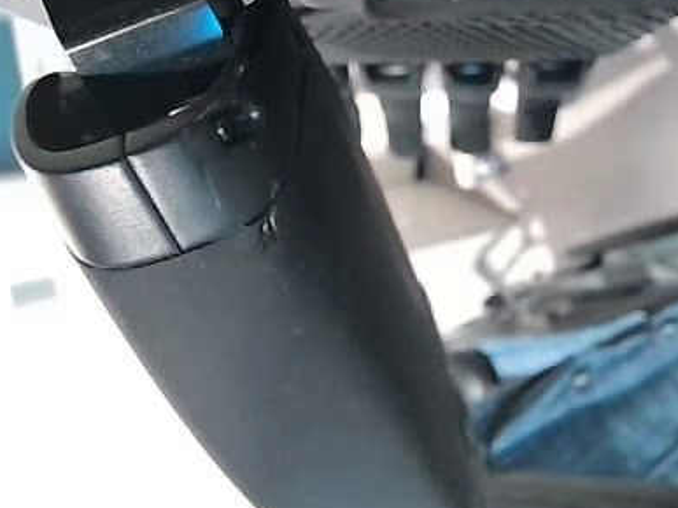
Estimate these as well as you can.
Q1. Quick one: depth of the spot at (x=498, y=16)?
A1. 0.061 m

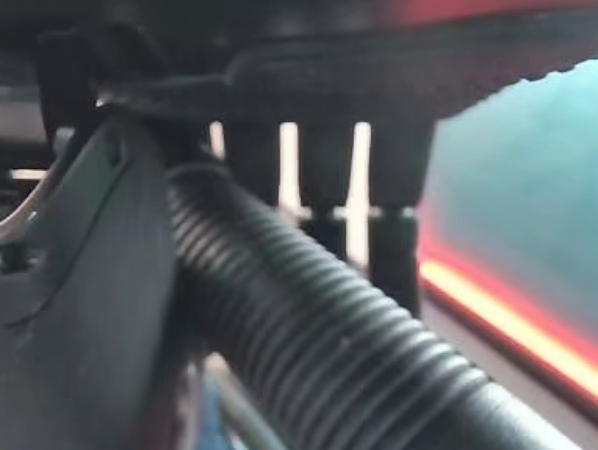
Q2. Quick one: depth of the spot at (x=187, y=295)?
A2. 0.077 m

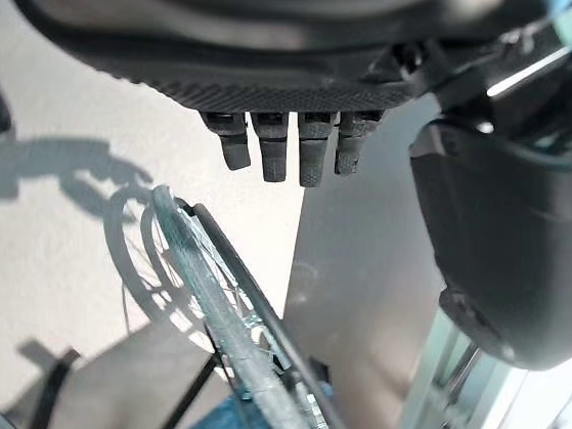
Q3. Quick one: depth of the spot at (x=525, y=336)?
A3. 0.063 m

